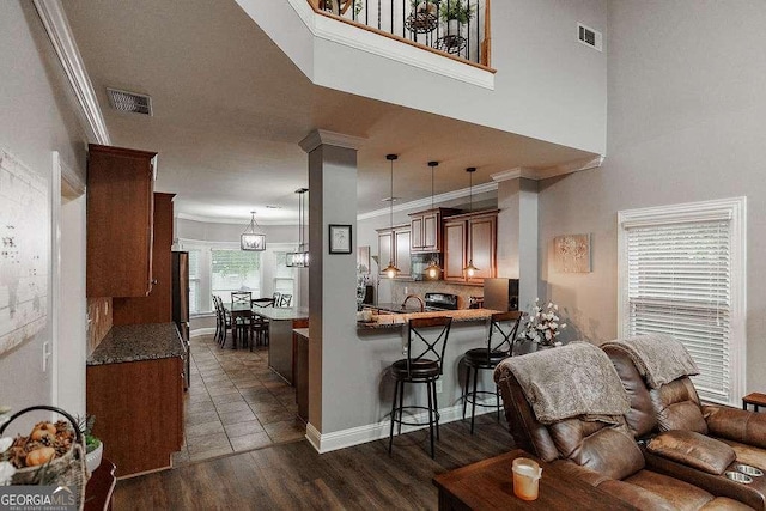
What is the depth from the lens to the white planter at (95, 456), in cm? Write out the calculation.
Edge pixels: (100, 441), (88, 475)
Physical size parallel to the image plane ≈ 13.3 cm
Apparent size = √((100 − 88)² + (475 − 441)²) = 36 px
Focal length ≈ 410 px
Depth = focal length × physical size / apparent size = 410 × 13.3 / 36 = 151.5 cm
